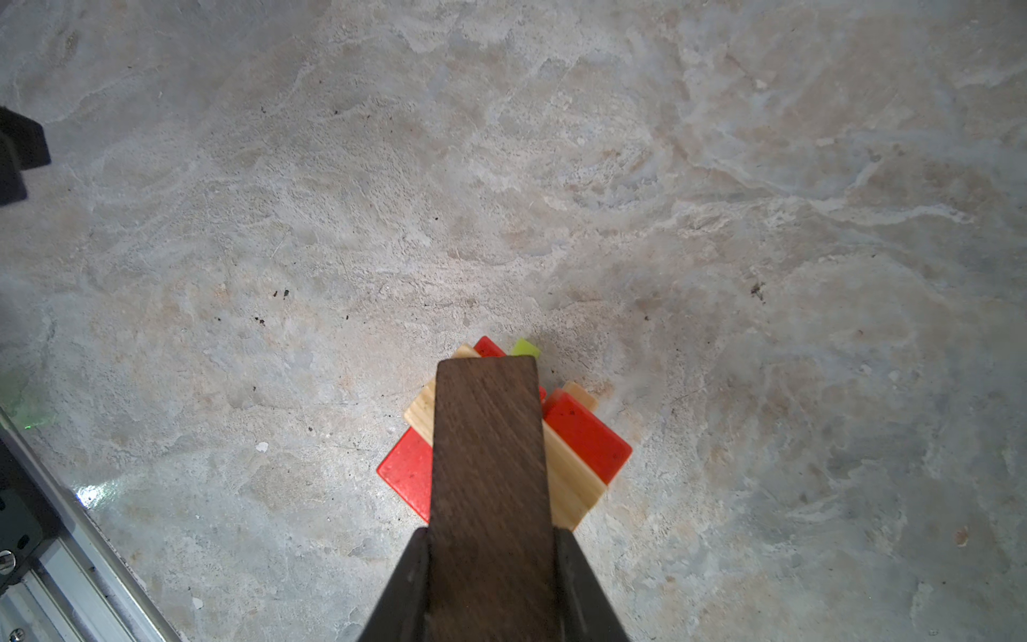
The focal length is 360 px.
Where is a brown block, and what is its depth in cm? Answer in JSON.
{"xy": [490, 529], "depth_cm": 8.5}
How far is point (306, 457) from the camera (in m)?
0.25
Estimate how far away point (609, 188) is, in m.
0.25
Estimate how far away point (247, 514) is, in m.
0.25
